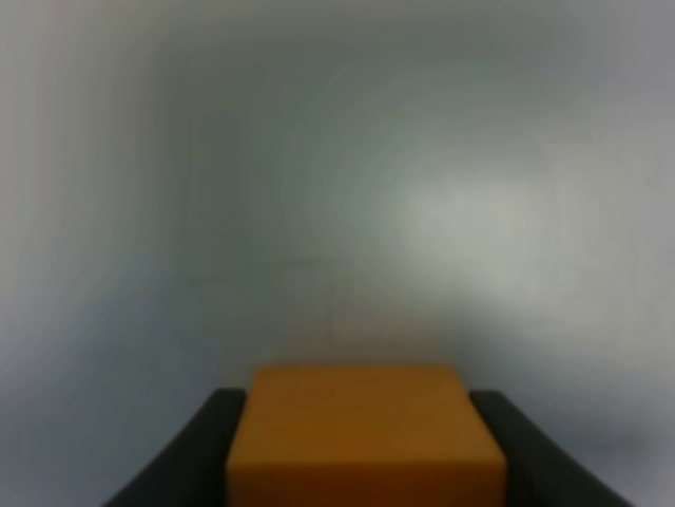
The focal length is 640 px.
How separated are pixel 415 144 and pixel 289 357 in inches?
2.09

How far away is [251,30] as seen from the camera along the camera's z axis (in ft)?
0.419

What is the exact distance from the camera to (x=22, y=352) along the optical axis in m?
0.142

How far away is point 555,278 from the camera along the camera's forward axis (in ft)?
0.445

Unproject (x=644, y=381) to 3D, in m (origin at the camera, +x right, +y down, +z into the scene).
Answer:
(0.066, 0.028, 0.139)

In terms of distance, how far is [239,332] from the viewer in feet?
0.459

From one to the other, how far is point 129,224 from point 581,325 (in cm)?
9.8

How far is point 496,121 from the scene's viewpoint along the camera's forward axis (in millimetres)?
130

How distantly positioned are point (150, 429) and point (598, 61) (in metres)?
0.121

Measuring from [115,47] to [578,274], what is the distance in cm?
10.5

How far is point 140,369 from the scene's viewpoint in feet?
0.465

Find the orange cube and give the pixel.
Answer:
(364, 433)

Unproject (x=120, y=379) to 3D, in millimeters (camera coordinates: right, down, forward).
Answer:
(-47, 28, 142)

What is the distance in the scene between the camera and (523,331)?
0.453 feet

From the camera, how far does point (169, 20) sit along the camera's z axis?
128 mm
